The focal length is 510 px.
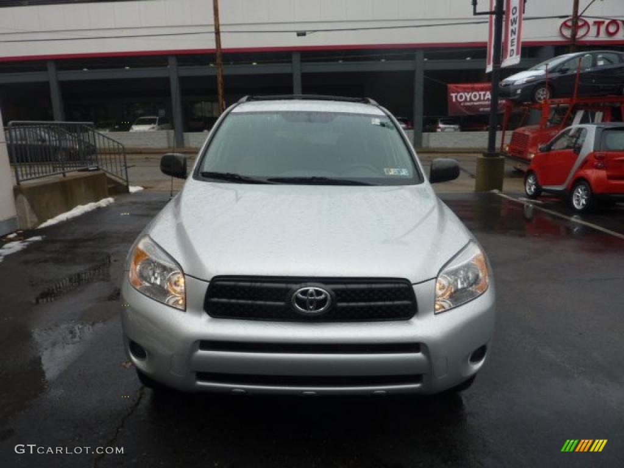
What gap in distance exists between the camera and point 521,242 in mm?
7012

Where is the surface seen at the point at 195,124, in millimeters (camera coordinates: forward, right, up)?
(36906, -8403, 7962)

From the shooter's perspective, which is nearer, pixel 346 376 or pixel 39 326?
pixel 346 376

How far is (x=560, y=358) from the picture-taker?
3.62 metres

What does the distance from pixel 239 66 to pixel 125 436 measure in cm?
2873

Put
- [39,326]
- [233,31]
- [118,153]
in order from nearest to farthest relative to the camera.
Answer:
[39,326]
[118,153]
[233,31]

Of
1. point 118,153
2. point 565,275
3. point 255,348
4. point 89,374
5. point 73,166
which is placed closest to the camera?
point 255,348

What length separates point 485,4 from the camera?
27625mm

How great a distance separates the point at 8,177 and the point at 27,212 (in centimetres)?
58

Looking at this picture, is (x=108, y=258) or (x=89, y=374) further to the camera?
(x=108, y=258)

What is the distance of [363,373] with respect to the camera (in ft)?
7.63

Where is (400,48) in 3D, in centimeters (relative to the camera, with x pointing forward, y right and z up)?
(2864, 495, 1042)

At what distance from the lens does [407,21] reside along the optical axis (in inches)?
1116

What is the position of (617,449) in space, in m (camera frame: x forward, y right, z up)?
(2.59, 1.55, -1.09)

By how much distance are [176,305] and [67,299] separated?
112 inches

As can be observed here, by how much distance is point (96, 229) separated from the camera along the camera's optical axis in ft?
25.6

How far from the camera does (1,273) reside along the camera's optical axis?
557cm

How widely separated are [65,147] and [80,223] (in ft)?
6.36

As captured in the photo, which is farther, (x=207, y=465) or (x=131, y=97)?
(x=131, y=97)

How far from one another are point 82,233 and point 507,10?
12.9 m

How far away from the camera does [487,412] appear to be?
2.92m

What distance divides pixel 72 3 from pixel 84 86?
7.43m

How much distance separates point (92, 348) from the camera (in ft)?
12.2
